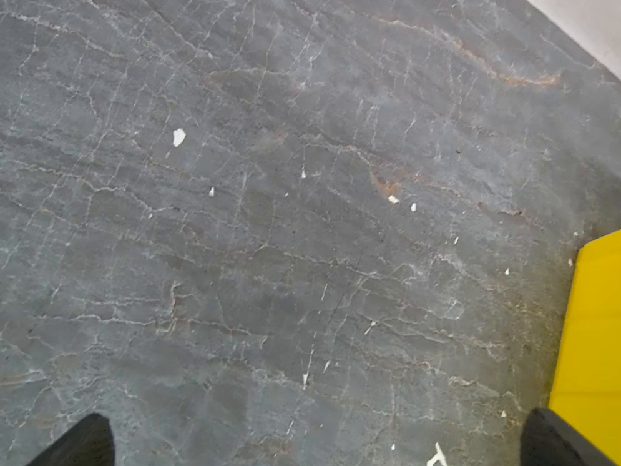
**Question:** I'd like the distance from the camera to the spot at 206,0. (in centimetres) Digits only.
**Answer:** 26.3

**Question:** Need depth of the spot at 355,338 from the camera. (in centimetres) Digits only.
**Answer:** 22.4

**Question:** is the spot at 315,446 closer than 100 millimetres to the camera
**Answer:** no

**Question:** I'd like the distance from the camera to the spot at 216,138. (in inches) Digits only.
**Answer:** 9.2

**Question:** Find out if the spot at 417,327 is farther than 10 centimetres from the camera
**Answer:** yes

